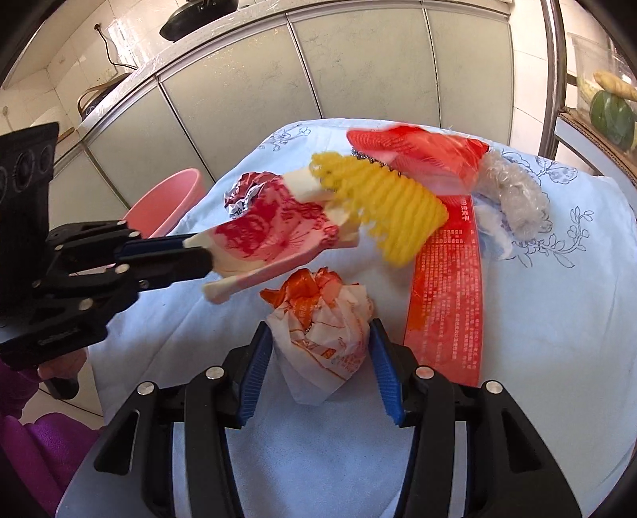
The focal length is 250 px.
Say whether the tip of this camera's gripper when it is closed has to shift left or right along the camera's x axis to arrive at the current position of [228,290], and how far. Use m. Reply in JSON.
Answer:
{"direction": "left", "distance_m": 0.044}

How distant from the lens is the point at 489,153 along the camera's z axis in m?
0.146

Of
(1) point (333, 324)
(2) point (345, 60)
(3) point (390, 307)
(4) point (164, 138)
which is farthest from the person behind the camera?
(4) point (164, 138)

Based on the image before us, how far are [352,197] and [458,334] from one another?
8.3 cm

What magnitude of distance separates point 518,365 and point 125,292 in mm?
210

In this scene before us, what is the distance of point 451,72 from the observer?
517mm

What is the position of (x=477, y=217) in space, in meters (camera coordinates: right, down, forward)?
(0.126, -0.036, 0.165)

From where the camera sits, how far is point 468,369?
8.9 cm

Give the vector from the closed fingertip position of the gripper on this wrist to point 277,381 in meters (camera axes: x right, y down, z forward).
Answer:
(-0.026, 0.035, 0.005)

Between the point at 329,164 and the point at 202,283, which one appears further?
the point at 202,283

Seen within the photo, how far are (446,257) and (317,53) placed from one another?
0.665 meters

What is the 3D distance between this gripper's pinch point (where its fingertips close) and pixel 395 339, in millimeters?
43

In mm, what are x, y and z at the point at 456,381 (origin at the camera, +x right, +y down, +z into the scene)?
(61, 53, 88)

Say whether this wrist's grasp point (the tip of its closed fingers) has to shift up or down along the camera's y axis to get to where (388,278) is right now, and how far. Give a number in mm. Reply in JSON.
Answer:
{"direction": "up", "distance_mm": 27}

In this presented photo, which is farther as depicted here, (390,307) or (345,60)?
(345,60)

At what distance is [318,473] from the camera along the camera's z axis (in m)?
0.094

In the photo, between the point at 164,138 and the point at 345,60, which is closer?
the point at 345,60

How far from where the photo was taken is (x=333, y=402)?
4.70 inches

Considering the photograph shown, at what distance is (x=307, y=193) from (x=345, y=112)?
2.196 feet

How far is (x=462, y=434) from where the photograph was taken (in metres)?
0.087

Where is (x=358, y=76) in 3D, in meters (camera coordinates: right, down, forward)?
(0.112, -0.529, 0.542)

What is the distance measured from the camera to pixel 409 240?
0.110 metres

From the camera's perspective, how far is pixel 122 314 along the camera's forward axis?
0.673 feet

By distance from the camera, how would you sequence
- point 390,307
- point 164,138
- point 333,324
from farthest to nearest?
point 164,138, point 390,307, point 333,324

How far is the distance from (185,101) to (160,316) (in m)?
0.649

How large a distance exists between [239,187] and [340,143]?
148mm

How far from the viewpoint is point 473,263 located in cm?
12.0
